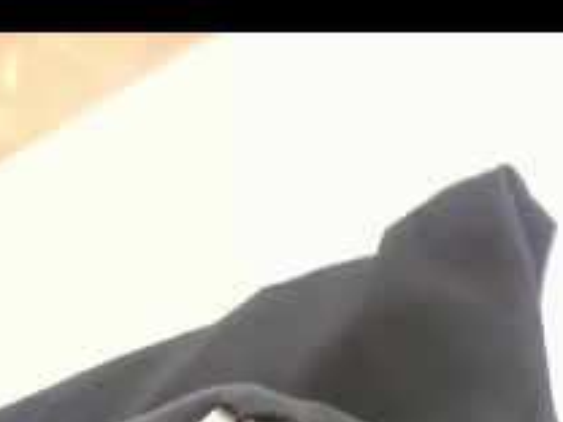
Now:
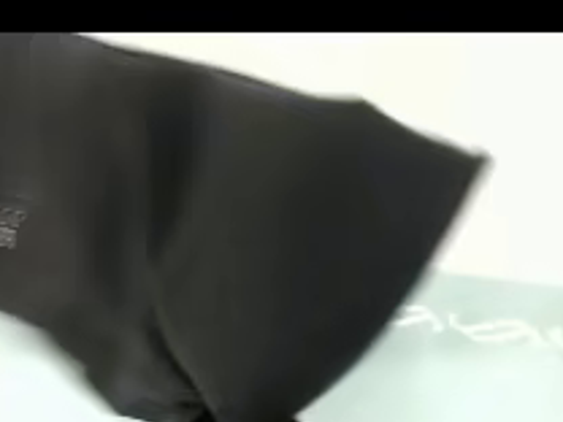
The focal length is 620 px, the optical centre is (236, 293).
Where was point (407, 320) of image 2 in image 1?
out of view
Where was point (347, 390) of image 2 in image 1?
out of view
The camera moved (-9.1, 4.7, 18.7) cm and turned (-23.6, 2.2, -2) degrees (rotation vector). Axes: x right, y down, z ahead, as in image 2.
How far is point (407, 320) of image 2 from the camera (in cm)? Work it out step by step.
In image 1: out of view, so can't triangulate
Estimated depth ≈ 24.2 cm
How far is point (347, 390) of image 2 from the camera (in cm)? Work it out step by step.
In image 1: out of view, so can't triangulate
Estimated depth ≈ 26.2 cm
